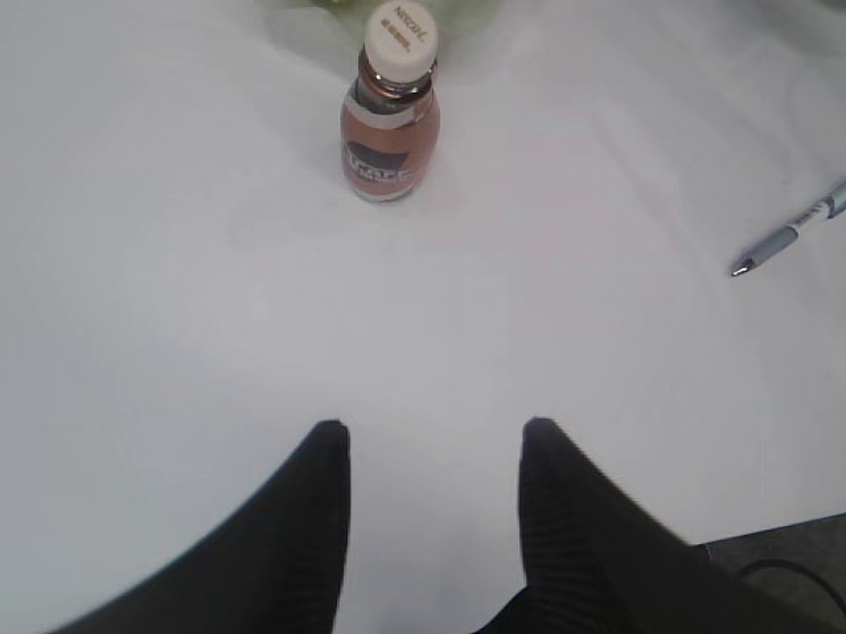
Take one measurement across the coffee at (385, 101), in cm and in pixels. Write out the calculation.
Real size ≈ 5.2 cm
Opposite edges: (343, 101), (436, 101)
Apparent size = 436 − 343 = 93 px
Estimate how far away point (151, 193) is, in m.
0.43
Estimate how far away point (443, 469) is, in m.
0.42
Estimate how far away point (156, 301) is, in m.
0.42
